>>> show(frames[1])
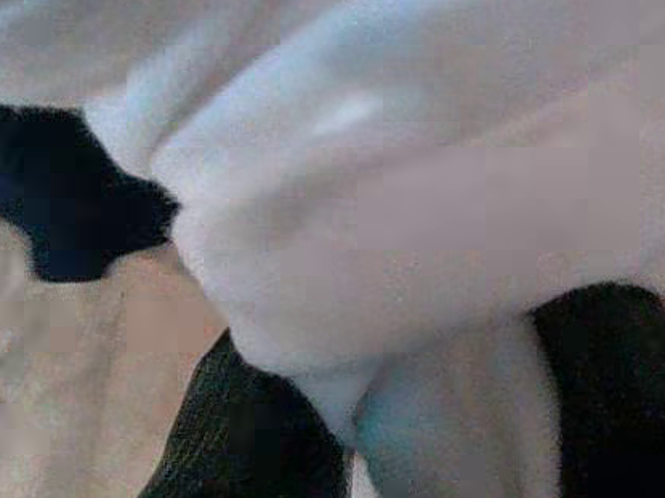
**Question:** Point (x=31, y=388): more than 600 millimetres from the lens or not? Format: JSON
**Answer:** {"answer": true}

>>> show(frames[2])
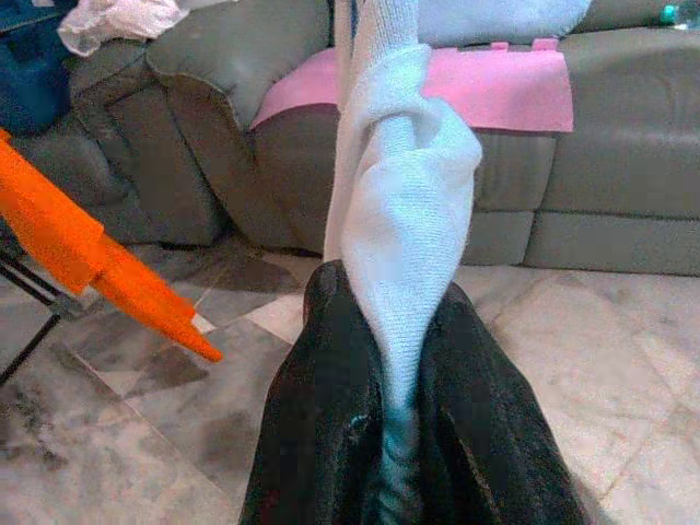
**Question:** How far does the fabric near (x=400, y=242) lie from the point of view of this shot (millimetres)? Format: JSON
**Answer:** {"answer_mm": 69}

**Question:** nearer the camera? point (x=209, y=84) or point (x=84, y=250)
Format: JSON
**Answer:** {"answer": "point (x=84, y=250)"}

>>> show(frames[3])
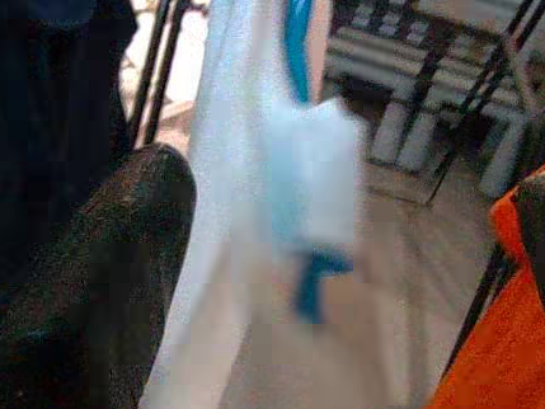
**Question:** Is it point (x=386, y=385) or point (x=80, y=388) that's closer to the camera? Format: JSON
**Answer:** {"answer": "point (x=80, y=388)"}

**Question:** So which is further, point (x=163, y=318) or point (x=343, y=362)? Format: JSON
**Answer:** {"answer": "point (x=343, y=362)"}

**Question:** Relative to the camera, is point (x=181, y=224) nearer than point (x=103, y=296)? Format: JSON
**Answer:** {"answer": false}

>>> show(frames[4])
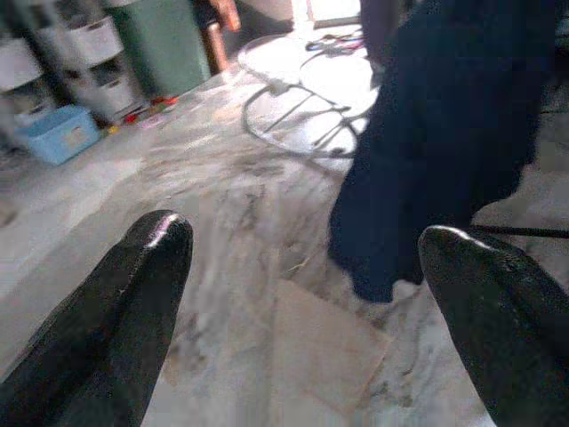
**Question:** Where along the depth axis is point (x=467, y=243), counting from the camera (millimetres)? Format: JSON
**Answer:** {"answer_mm": 79}

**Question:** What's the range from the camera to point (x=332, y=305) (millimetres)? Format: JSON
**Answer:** {"answer_mm": 860}

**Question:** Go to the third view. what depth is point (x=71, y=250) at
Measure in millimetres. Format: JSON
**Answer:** {"answer_mm": 67}

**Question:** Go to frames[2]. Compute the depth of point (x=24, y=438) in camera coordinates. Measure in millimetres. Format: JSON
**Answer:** {"answer_mm": 887}

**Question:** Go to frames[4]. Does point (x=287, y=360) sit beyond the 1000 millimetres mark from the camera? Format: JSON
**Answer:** {"answer": false}

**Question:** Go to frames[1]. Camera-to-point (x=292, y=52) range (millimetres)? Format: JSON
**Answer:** {"answer_mm": 57}

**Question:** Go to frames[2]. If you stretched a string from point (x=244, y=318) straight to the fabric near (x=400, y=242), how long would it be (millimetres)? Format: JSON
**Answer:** {"answer_mm": 1003}

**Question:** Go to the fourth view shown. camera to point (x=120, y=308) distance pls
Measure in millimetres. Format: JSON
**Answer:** {"answer_mm": 62}

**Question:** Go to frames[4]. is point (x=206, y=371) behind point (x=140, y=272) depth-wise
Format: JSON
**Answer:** {"answer": true}

